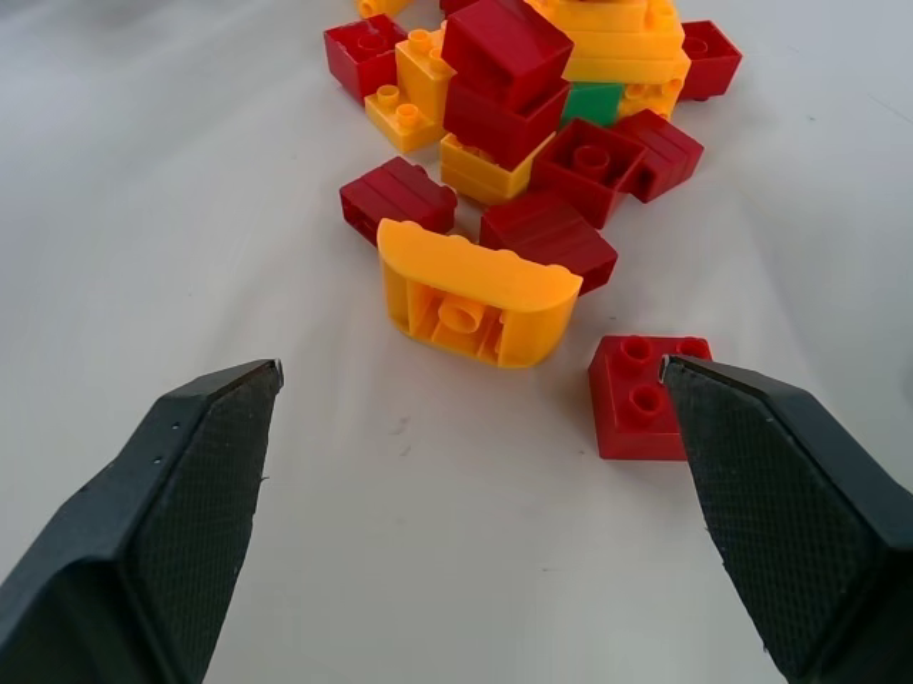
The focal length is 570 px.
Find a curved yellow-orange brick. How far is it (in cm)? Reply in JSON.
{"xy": [474, 298], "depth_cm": 14.9}
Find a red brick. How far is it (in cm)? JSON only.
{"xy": [638, 395], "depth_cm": 14.9}
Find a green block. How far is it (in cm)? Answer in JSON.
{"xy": [592, 104], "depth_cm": 20.8}
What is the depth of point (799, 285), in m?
0.189
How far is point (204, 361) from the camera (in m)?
0.174
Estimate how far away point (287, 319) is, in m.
0.183
